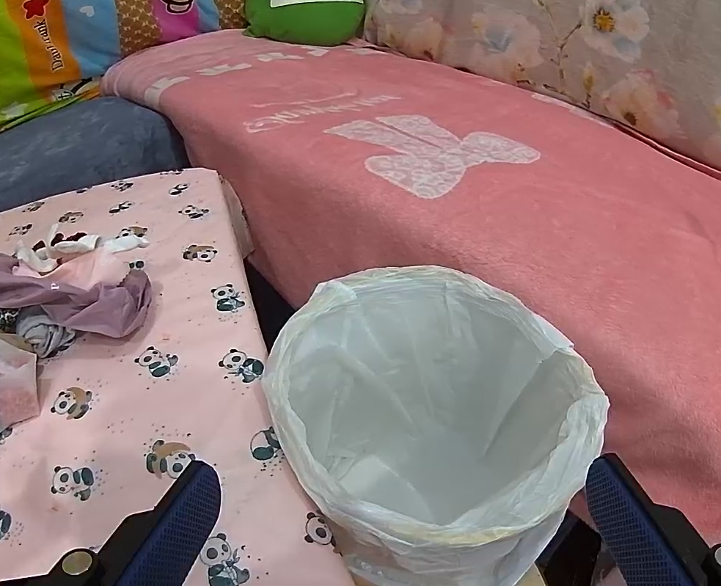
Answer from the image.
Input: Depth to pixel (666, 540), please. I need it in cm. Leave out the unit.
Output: 6.3
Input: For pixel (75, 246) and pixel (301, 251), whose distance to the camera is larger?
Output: pixel (301, 251)
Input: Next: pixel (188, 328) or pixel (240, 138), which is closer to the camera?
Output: pixel (188, 328)
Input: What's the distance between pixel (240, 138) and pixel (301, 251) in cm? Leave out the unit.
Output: 18.9
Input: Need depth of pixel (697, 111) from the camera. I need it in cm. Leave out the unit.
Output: 65.0
